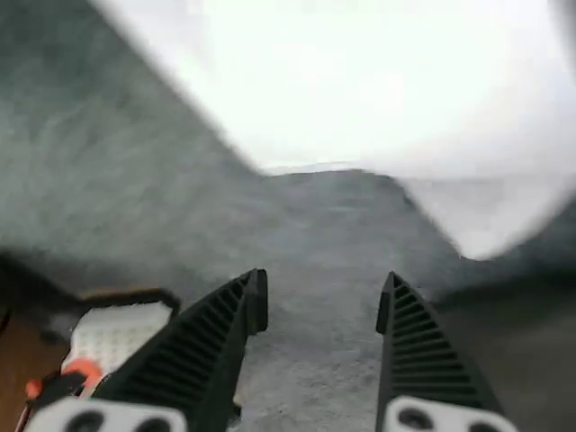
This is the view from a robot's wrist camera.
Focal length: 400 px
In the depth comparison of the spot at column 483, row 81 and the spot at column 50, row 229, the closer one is the spot at column 483, row 81.
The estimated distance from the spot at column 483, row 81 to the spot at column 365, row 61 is 1.9 in.
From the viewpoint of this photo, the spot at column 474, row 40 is 6.3 in away.
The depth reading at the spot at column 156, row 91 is 7.1 in.
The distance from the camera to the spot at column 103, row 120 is 7.4 in.
